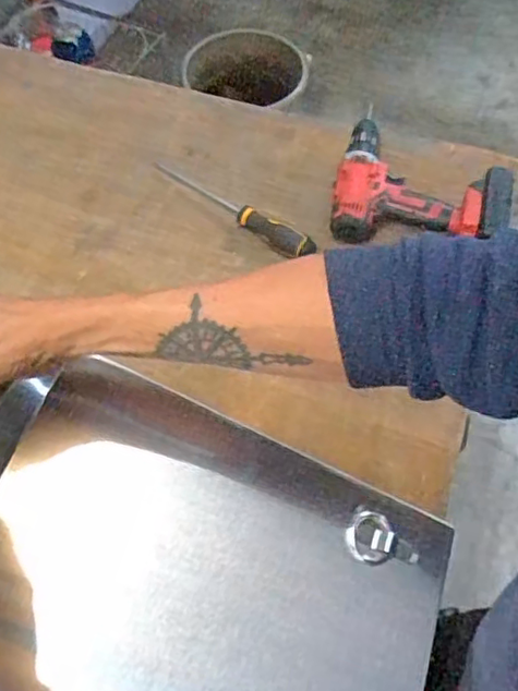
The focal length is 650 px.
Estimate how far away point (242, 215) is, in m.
0.800
